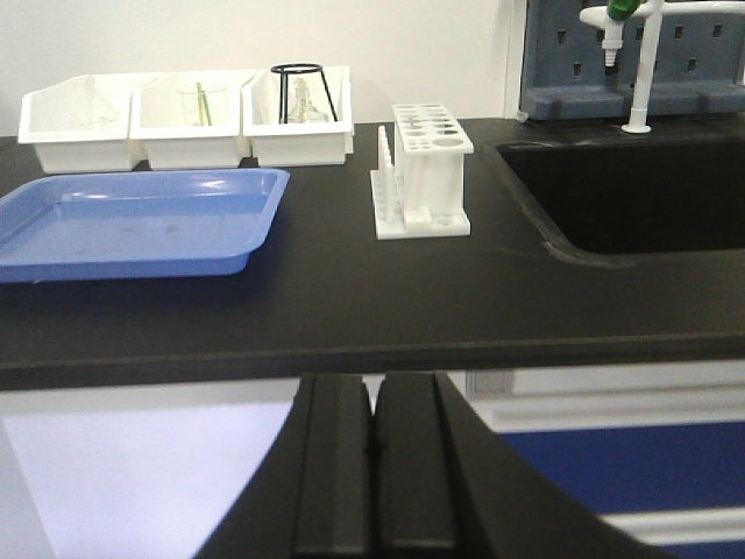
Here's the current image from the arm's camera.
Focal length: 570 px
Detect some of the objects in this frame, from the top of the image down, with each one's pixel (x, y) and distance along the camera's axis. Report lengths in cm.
- white lab faucet: [610, 55]; 77.0 cm
- blue pegboard drying rack: [701, 59]; 103.8 cm
- white plastic bin: [183, 120]; 97.7 cm
- white plastic bin: [79, 124]; 94.5 cm
- white plastic bin: [274, 143]; 83.8 cm
- white test tube rack: [420, 195]; 62.8 cm
- black sink: [680, 198]; 94.0 cm
- blue plastic tray: [155, 224]; 66.8 cm

